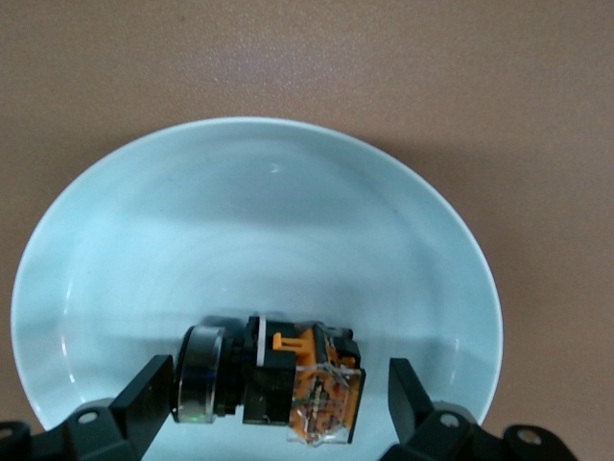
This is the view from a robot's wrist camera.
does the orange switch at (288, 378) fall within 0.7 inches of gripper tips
no
